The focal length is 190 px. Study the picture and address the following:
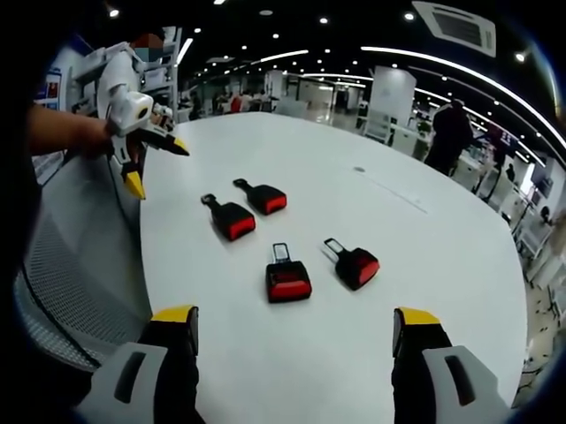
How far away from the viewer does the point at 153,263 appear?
228mm

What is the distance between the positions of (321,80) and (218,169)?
237.39 inches

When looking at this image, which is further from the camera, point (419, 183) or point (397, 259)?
point (419, 183)

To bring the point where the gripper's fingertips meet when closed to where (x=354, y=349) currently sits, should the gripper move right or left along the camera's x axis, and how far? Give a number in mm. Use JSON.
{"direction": "right", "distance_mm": 69}

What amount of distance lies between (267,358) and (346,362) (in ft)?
0.276

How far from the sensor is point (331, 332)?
0.594 ft

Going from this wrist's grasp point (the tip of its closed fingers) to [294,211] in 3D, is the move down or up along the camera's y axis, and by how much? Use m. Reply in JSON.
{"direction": "up", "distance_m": 0.077}

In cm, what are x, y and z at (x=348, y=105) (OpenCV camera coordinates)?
(176.5, -336.2, 459.1)

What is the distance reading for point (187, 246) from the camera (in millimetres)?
266

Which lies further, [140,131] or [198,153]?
[198,153]

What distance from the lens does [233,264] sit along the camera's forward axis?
0.249m

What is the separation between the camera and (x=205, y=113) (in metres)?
4.392

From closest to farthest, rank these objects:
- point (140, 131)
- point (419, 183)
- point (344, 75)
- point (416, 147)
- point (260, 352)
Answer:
point (260, 352) → point (140, 131) → point (419, 183) → point (416, 147) → point (344, 75)

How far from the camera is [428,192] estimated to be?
50.9cm

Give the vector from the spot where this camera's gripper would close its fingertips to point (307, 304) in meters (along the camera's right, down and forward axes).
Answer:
(0.018, 0.041, 0.085)

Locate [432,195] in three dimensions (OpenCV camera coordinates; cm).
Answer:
(48.5, -8.1, 49.3)

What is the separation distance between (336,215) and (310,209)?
0.051m

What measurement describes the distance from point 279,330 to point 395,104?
521.0 centimetres

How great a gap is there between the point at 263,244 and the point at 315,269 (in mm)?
89

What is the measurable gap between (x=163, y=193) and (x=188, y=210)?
5.04 inches

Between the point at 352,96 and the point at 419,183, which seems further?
the point at 352,96

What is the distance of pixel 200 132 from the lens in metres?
0.903

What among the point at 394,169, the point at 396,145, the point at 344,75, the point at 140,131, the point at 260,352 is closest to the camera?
the point at 260,352

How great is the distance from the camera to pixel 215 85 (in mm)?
4564

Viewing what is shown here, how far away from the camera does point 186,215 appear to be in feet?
1.070

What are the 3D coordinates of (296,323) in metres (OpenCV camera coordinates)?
(0.009, 0.118, 0.189)

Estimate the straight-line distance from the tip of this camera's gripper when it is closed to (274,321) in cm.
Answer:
8.6
